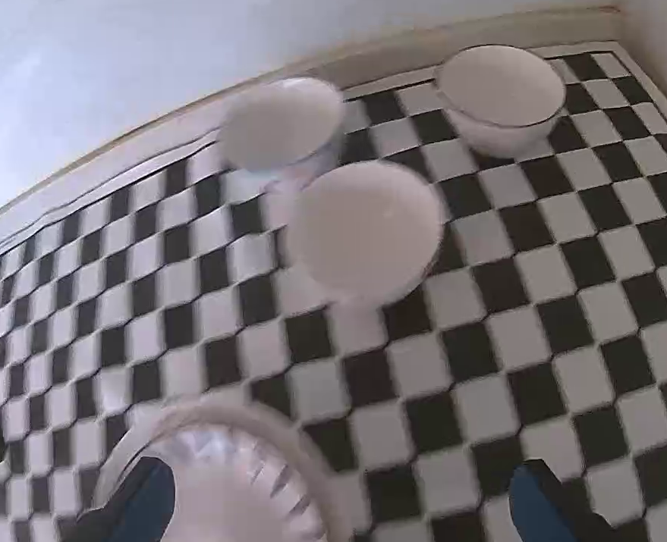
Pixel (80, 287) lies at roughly 45.2 centimeters from the camera.
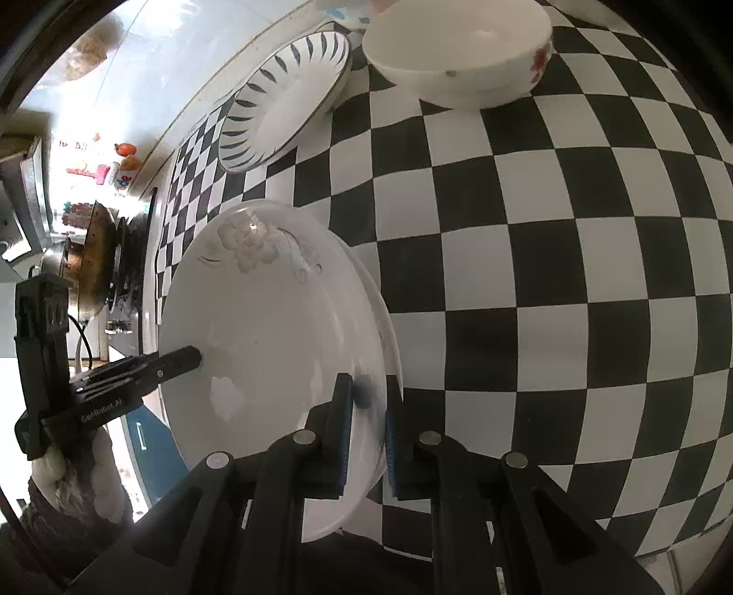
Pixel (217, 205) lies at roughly 27.9 centimeters from the camera.
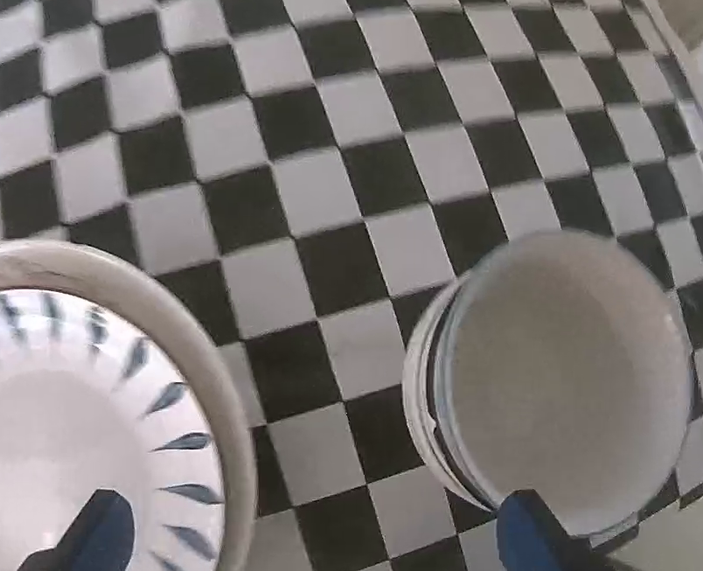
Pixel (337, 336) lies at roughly 27.3 centimeters from the camera.
